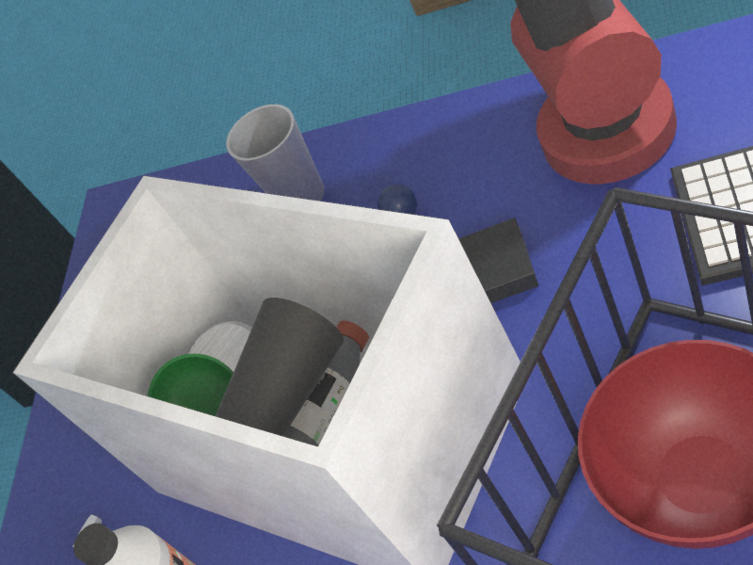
What's the z-distance of the spot at pixel (693, 240) from the camera?
It's about 36.1 in away.

From the camera, how far is the bowl at (675, 443)?
Roughly 32.5 in from the viewpoint.

What's the camera's distance to the cup at (280, 163)?
Roughly 42.0 in.

